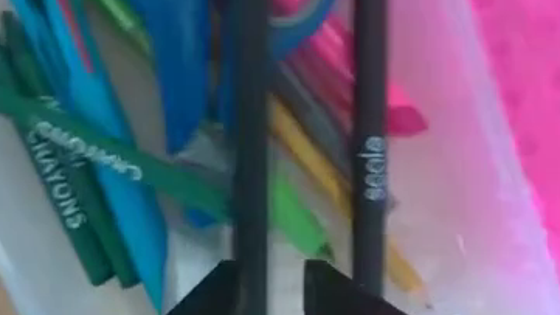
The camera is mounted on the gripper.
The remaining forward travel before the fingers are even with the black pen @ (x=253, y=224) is 1.1 inches.
